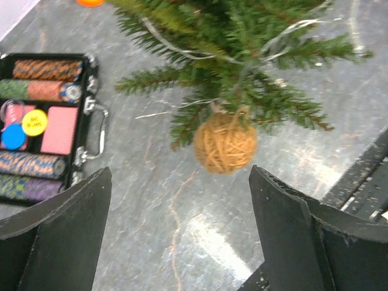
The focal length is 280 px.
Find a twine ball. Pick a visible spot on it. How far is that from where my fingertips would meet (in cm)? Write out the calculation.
Where the fingertips would meet: at (180, 172), depth ≈ 14.9 cm
Twine ball: at (225, 143), depth ≈ 22.2 cm
Ahead = object depth − fingertip depth = 22.2 − 14.9 = 7.3 cm
Right of the fingertips ≈ 3.4 cm
Down from the fingertips ≈ -1.4 cm
Total distance = √(ahead² + right² + down²) = √(7.3² + 3.4² + (-1.4)²) = 8.2 cm
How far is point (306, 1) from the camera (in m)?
0.17
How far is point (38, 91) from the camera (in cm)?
52.5
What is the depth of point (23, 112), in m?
0.55
